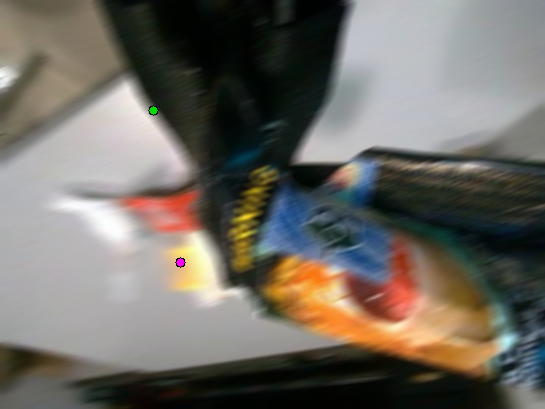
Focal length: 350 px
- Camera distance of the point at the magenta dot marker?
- 13.6 inches.
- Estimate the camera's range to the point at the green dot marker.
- 2.8 inches.
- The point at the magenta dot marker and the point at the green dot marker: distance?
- 11.5 inches.
